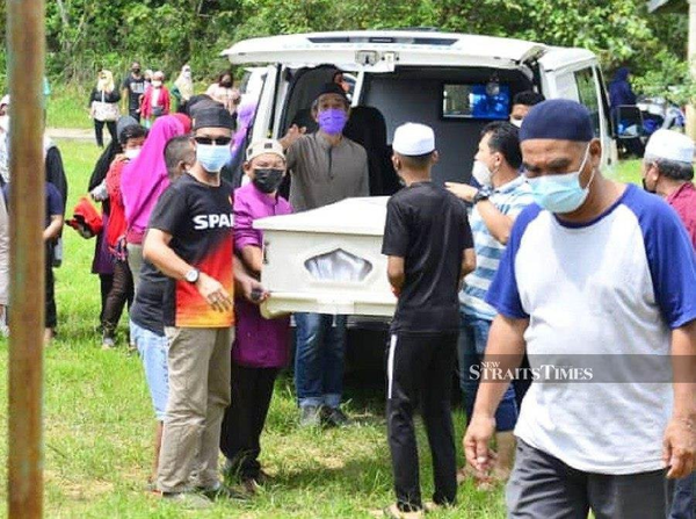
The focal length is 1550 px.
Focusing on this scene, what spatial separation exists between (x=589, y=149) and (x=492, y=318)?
2831 millimetres

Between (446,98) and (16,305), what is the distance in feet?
24.8

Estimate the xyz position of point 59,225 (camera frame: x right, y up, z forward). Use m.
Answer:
(-2.03, 0.24, 10.87)

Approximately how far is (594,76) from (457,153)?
1246 millimetres

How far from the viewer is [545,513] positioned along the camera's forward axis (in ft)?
15.3

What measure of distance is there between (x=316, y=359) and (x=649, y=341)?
4.34 metres

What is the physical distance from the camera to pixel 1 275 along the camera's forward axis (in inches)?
427

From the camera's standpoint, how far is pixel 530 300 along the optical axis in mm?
4734

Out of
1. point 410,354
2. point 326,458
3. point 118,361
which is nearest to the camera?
point 410,354

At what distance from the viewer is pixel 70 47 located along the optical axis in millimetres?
38969

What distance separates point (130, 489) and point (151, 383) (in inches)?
21.3

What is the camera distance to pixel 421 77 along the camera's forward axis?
1109cm

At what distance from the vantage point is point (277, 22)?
20531 mm

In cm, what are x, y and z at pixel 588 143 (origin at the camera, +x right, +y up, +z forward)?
(73, 35, 471)

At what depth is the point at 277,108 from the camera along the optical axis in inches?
381

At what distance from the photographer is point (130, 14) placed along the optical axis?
37.6 m

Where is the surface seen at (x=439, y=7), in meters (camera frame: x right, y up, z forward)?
(1.09, 3.00, 18.44)

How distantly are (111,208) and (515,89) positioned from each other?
113 inches

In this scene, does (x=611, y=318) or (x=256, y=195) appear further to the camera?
(x=256, y=195)

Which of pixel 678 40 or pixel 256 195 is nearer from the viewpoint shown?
pixel 256 195

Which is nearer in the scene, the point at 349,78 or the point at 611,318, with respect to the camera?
the point at 611,318

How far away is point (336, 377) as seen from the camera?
8.90 metres

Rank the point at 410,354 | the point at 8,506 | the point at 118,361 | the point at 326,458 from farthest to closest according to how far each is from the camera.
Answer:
the point at 118,361
the point at 326,458
the point at 410,354
the point at 8,506
